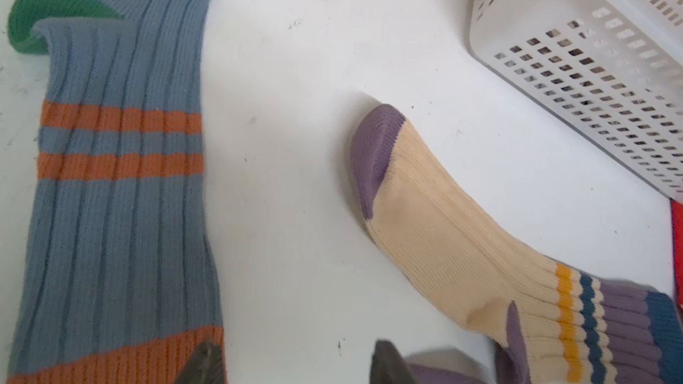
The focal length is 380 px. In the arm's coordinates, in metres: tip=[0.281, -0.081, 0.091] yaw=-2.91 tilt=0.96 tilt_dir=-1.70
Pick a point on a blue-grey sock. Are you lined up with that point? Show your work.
Blue-grey sock: pixel (119, 160)
Spot straight below the gripper: (210, 341)
Offset right in the picture ≈ -0.048 m
Offset up in the picture ≈ 0.067 m
Picture right, in the arm's axes = (cos(yaw), sin(yaw)) = (cos(-2.91), sin(-2.91)) = (-0.973, -0.230)
Picture up, in the arm's axes = (-sin(yaw), cos(yaw)) = (0.230, -0.973)
Move = offset right · picture right + offset up · picture up = -0.048 · (-0.973, -0.230) + 0.067 · (0.230, -0.973) = (0.062, -0.054) m
Target = tip + move = (0.281, -0.081) + (0.062, -0.054) = (0.343, -0.135) m
Distance to move = √(0.062² + (-0.054)²) = 0.082 m
Lined up (within 0.02 m)? 0.082 ≥ 0.02, so no
